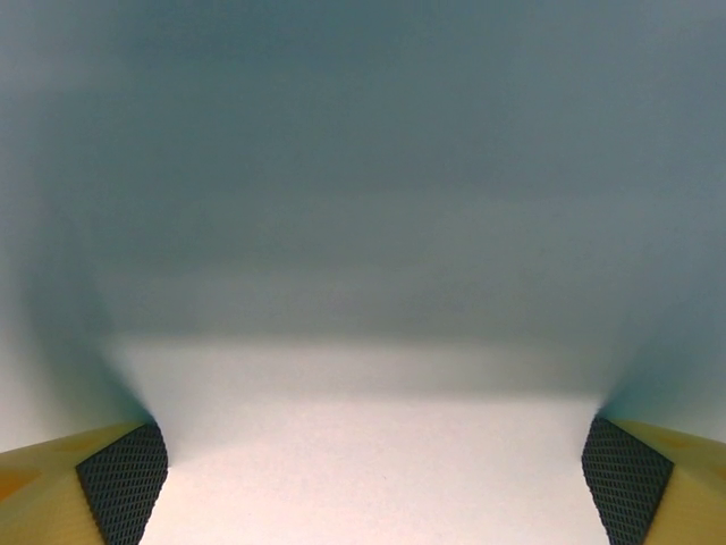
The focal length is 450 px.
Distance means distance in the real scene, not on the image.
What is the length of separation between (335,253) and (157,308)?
3.3 cm

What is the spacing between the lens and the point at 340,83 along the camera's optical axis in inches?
2.40

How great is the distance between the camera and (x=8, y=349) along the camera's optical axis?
0.080 meters

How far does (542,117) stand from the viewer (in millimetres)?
63

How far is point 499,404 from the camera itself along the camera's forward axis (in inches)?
3.43

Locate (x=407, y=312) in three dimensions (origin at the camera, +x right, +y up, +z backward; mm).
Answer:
(8, -6, -78)

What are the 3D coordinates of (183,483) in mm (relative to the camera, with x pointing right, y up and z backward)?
(-40, -45, -97)

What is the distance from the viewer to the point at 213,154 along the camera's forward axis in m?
0.065

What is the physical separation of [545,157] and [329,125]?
0.105 feet

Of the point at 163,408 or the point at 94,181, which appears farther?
the point at 163,408

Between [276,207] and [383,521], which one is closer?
[276,207]

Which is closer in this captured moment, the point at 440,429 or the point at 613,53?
the point at 613,53

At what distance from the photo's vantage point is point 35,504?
0.198ft

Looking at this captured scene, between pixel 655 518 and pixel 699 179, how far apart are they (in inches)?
2.13

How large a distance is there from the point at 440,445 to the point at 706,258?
5.9 cm

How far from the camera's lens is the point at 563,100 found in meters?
0.062

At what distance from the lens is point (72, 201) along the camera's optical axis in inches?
2.68

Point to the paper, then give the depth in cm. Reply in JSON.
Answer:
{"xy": [363, 443], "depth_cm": 9.1}
